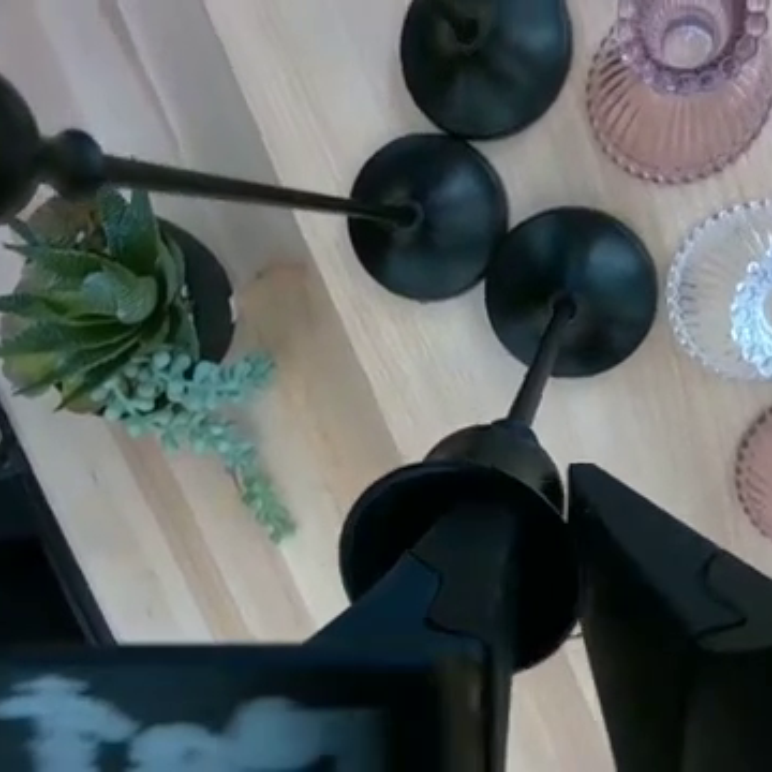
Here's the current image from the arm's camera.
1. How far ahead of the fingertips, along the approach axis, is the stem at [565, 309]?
About 0.162 m.
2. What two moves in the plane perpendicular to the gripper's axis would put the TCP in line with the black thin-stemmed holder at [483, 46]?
Left: 0.012 m, up: 0.084 m.
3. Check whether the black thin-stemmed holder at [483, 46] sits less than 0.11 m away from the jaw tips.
No
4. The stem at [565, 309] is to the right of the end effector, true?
Yes
